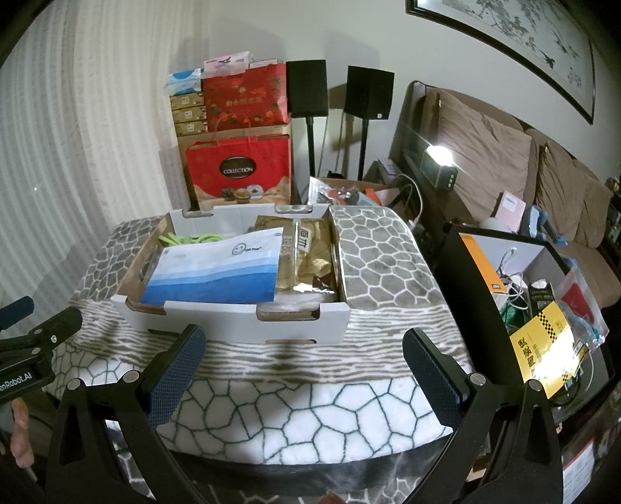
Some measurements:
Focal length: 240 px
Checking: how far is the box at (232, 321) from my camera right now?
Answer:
roughly 20.3 cm
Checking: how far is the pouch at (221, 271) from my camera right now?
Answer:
roughly 23.6 cm
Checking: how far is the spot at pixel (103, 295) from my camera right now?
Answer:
roughly 27.3 cm
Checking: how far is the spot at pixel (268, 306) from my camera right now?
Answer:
roughly 19.8 cm
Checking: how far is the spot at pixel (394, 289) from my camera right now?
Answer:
roughly 29.4 cm
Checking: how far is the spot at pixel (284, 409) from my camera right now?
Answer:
roughly 18.1 cm
